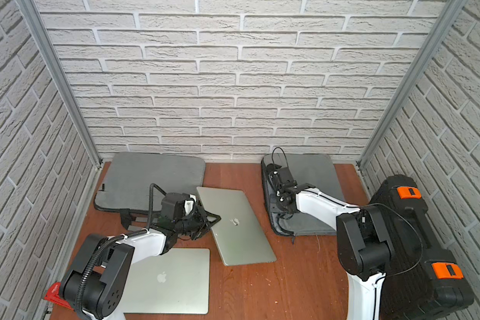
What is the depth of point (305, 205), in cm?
72.5
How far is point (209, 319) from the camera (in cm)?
82.9
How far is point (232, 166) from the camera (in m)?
1.223
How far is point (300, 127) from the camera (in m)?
1.147
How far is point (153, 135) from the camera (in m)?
1.172
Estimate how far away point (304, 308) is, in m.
0.853
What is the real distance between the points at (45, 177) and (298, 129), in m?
0.950
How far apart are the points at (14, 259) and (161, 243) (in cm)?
43.0
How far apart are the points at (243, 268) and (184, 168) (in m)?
0.489
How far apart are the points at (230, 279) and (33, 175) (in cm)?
68.1
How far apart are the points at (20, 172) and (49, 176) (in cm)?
14.1
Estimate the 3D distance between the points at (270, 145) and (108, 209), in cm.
71.6
